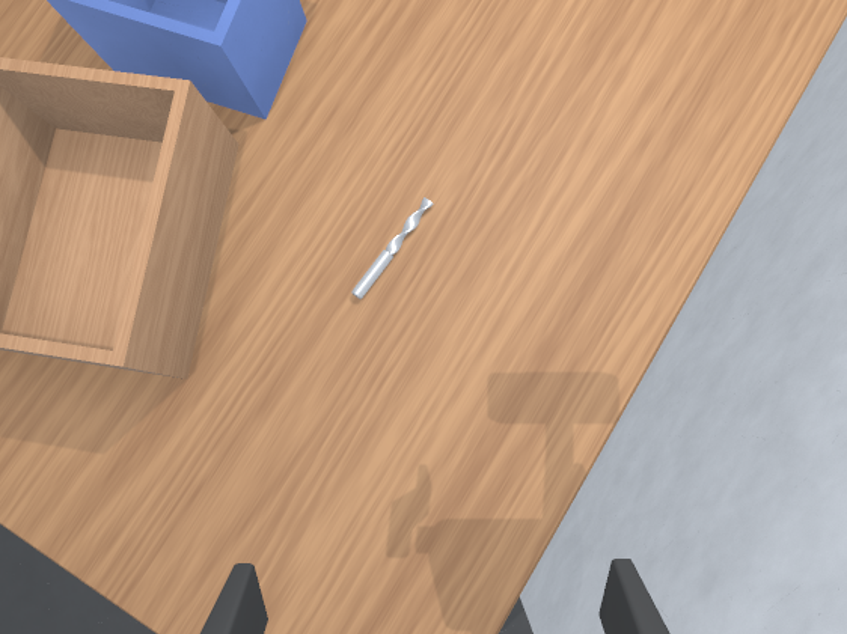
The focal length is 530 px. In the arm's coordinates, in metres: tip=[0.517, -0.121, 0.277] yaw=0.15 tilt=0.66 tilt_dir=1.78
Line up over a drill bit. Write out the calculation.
Drill bit: pixel (389, 252)
Spot straight below the gripper: (448, 494)
Offset right in the image ~ -0.034 m
Offset up in the image ~ 0.149 m
Image right, in the arm's axes = (cos(yaw), sin(yaw)) = (cos(0.15), sin(0.15)) = (0.989, 0.149)
Image up, in the arm's axes = (-sin(yaw), cos(yaw)) = (-0.149, 0.989)
Move = offset right * image right + offset up * image up = -0.034 * (0.989, 0.149) + 0.149 * (-0.149, 0.989) = (-0.056, 0.142) m
Target = tip + move = (0.517, -0.121) + (-0.056, 0.142) = (0.461, 0.021) m
Distance to move = sqrt((-0.056)**2 + 0.142**2) = 0.153 m
Lined up to begin with (within 0.02 m)? 0.153 >= 0.02, so no
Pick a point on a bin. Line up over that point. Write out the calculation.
Bin: pixel (211, 60)
Spot straight below the gripper: (448, 494)
Offset right in the image ~ -0.131 m
Offset up in the image ~ 0.250 m
Image right, in the arm's axes = (cos(yaw), sin(yaw)) = (cos(0.15), sin(0.15)) = (0.989, 0.149)
Image up, in the arm's axes = (-sin(yaw), cos(yaw)) = (-0.149, 0.989)
Move = offset right * image right + offset up * image up = -0.131 * (0.989, 0.149) + 0.250 * (-0.149, 0.989) = (-0.167, 0.228) m
Target = tip + move = (0.517, -0.121) + (-0.167, 0.228) = (0.350, 0.107) m
Distance to move = sqrt((-0.167)**2 + 0.228**2) = 0.283 m
Lined up to begin with (within 0.02 m)? 0.283 >= 0.02, so no
